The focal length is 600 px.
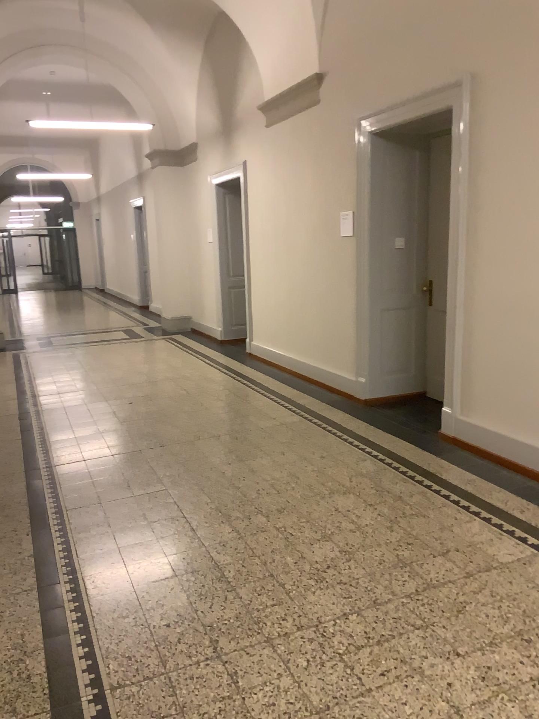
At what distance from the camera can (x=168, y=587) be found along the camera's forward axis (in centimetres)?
265

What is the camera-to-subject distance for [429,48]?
4160 mm

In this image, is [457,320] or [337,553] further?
[457,320]

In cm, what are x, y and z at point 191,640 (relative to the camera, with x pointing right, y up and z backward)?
(-30, -112, -231)

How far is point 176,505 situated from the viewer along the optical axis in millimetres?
3465

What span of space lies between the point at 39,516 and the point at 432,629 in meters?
2.22

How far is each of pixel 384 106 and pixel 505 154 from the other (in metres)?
1.27

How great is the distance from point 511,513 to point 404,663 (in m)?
1.35

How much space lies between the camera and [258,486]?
146 inches

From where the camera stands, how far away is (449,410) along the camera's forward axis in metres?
4.38

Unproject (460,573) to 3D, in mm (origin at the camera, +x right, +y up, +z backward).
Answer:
(868, -1000, -2688)

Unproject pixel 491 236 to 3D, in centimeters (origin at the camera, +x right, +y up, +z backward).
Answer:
(144, 75, -386)

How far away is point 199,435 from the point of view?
15.3 feet

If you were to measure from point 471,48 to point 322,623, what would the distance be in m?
3.54

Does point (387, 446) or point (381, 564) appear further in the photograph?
point (387, 446)

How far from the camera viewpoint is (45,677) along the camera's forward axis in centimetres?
213

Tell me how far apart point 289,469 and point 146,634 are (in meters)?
1.76

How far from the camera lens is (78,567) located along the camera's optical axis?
2838mm

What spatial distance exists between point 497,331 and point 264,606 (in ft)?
7.80

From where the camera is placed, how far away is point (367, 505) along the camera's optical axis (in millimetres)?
3398
